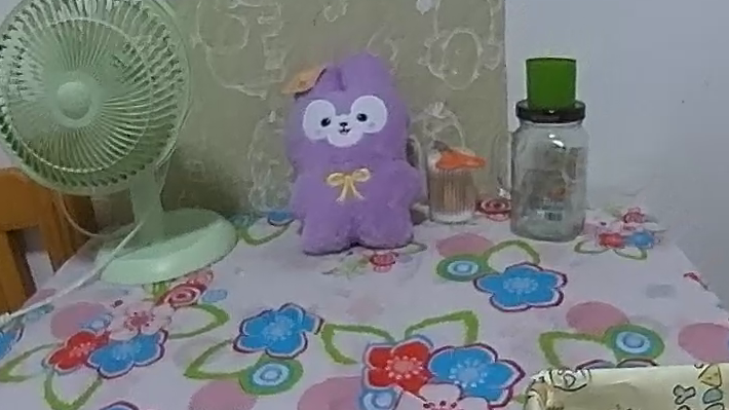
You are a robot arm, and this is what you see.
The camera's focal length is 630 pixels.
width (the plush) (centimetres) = 13.0
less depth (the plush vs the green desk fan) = green desk fan
